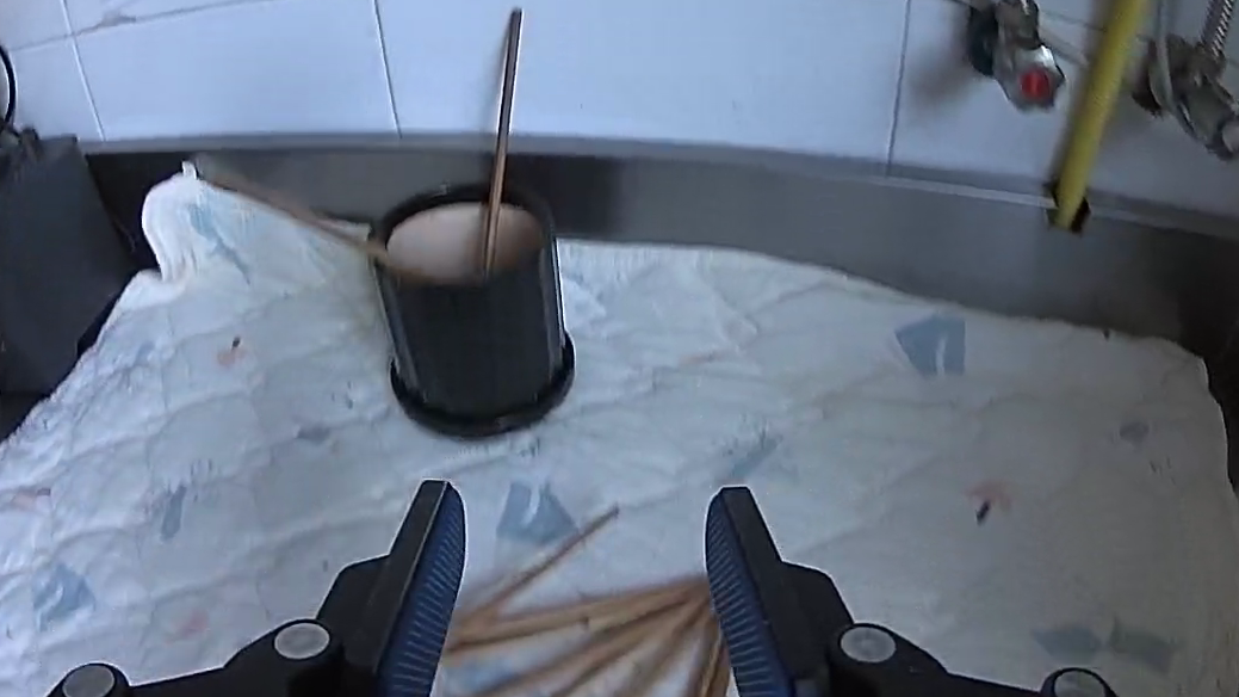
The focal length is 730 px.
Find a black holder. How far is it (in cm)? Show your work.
Position in the image: (479, 352)
Edges: (388, 329), (560, 301)
Apparent size = √((560 − 388)² + (329 − 301)²) = 174 px
Real size ≈ 9.5 cm
Depth = focal length × real size ÷ apparent size = 730 × 9.5 ÷ 174 = 39.9 cm
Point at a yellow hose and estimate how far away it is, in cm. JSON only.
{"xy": [1096, 110], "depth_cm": 34.0}
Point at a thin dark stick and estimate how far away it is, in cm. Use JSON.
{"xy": [513, 41], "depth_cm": 42.3}
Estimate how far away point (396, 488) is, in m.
0.386
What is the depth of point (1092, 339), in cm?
38.9
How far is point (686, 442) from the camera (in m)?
0.401
